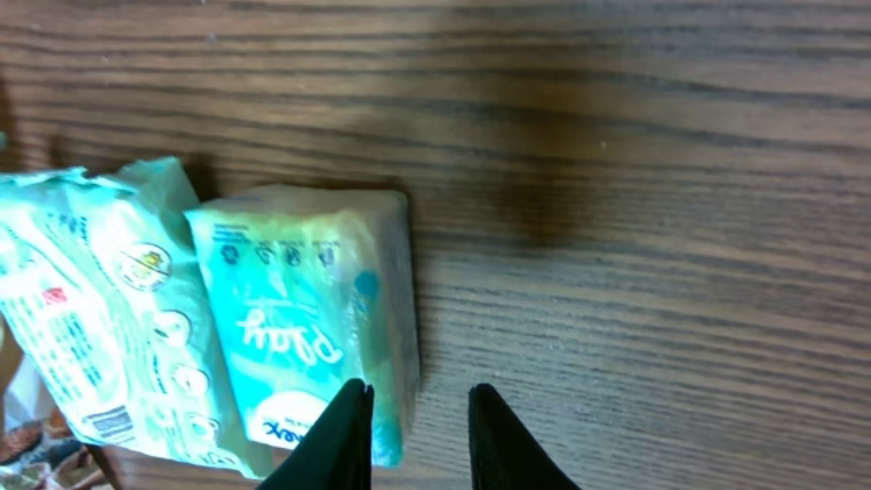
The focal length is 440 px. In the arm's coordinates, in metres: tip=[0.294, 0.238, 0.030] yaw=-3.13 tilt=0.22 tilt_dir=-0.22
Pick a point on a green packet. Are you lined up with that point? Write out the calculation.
Green packet: pixel (104, 301)
Spot straight below the gripper: (459, 314)
Error right in the image ≈ -0.099 m
Error up in the image ≈ 0.004 m
Image right, in the arm's axes = (cos(yaw), sin(yaw)) = (cos(-3.13), sin(-3.13)) = (-1.000, -0.012)
Image up, in the arm's axes = (-sin(yaw), cos(yaw)) = (0.012, -1.000)
Move = error right × image right + error up × image up = -0.099 × (-1.000, -0.012) + 0.004 × (0.012, -1.000) = (0.099, -0.003) m
Goal = tip + move = (0.294, 0.238) + (0.099, -0.003) = (0.393, 0.235) m
Distance to move = √(0.099² + (-0.003)²) = 0.099 m
Lined up (within 0.02 m)? 0.099 ≥ 0.02, so no
